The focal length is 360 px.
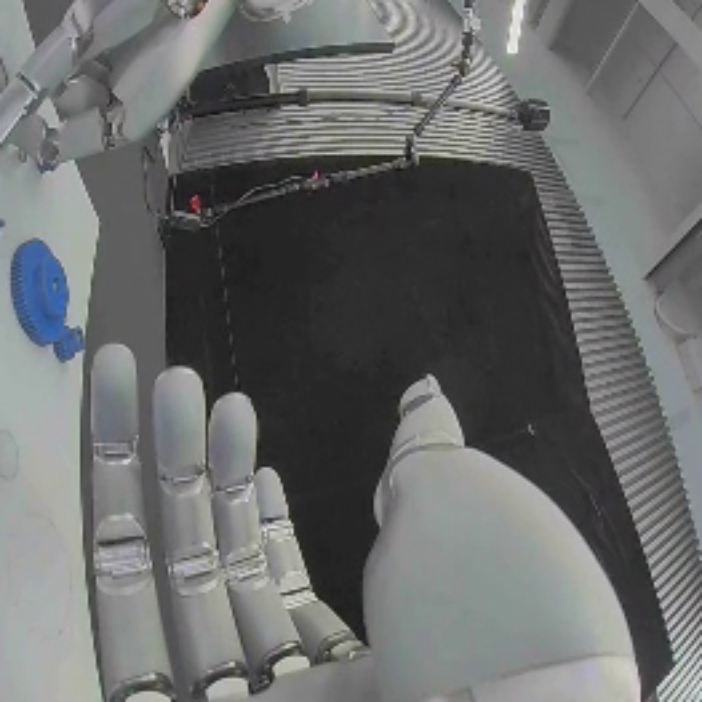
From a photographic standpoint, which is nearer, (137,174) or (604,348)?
(137,174)

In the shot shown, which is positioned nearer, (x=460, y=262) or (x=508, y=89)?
(x=460, y=262)

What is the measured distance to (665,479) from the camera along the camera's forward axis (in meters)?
1.110

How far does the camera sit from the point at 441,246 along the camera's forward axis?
1175mm

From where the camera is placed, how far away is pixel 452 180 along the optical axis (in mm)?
1284

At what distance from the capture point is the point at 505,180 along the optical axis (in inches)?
54.41

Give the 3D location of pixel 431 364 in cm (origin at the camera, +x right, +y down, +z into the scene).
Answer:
(23.1, 2.8, 102.7)

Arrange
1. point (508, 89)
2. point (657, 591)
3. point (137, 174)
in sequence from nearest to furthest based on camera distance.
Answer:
1. point (137, 174)
2. point (657, 591)
3. point (508, 89)

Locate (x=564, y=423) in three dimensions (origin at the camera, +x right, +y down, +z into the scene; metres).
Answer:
(0.741, 0.176, 1.102)

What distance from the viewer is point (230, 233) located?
3.259ft

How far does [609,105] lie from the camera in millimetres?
2356

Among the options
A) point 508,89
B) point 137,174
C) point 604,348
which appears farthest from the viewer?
point 508,89

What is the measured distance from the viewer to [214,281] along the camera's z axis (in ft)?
3.088

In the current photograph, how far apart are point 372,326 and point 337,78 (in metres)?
1.012

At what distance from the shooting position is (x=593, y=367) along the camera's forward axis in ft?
4.029

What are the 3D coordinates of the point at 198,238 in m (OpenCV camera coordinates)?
(-0.421, -0.261, 0.961)

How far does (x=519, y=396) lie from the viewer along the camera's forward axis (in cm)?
108.3

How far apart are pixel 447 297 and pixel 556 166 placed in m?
1.165

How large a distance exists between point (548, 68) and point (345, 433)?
9.822 feet

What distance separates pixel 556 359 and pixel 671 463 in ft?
2.384

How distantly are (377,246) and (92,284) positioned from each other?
876 mm

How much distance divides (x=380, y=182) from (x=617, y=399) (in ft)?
3.713
